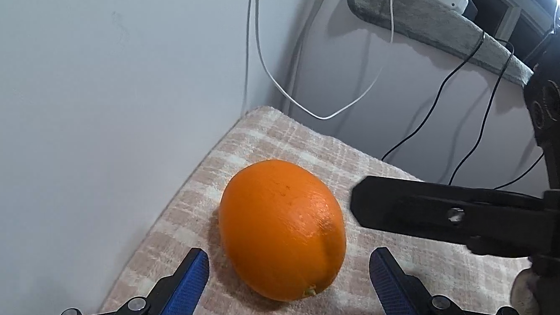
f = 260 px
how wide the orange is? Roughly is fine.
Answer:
Around 58 mm across.
